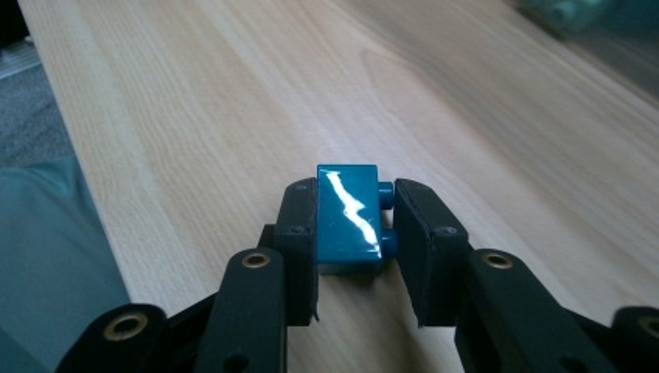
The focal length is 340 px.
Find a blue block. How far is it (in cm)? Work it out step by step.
Pixel: (348, 235)
Endpoints: (355, 165), (355, 272)
Apparent size = 272 - 165 = 107 px
Real size ≈ 2.9 cm
Depth = focal length · real size / apparent size = 340 · 2.9 / 107 = 9.2 cm
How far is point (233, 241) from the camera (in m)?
0.118
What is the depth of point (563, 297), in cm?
10.2
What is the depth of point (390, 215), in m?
0.100
